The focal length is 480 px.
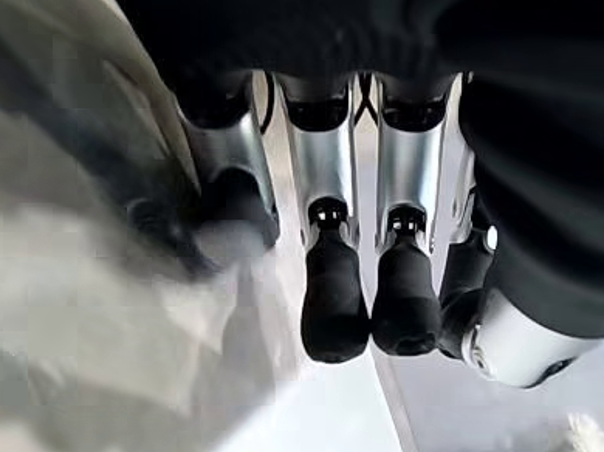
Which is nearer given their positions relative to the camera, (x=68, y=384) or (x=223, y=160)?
(x=68, y=384)

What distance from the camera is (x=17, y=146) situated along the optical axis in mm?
80

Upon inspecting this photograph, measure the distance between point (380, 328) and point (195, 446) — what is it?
49 millimetres

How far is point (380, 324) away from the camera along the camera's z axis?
0.387 feet

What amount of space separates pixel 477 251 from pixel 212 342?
0.234 ft

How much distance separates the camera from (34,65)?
0.088 meters

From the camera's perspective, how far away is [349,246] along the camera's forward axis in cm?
13.6

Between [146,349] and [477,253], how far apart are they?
8.3 centimetres

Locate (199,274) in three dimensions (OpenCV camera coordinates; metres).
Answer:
(-0.023, 0.012, 0.115)

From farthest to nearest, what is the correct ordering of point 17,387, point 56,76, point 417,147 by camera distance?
point 417,147, point 56,76, point 17,387

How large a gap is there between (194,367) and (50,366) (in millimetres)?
35

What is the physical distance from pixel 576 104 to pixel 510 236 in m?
0.029

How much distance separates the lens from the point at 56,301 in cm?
7.7

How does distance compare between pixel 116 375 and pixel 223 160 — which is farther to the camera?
pixel 223 160

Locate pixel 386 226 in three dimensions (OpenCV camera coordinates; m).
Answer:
(0.024, 0.000, 0.141)

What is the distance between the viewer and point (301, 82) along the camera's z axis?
4.35 inches

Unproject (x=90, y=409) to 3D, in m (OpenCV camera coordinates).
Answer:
(-0.032, 0.028, 0.077)

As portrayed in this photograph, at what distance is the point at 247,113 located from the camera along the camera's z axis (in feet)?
0.320

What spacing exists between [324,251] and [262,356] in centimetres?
3.4

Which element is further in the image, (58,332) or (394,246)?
(394,246)

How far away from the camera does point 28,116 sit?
8.3 cm

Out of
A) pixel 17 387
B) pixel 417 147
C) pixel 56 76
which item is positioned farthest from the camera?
pixel 417 147

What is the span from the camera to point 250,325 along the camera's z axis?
0.432 feet
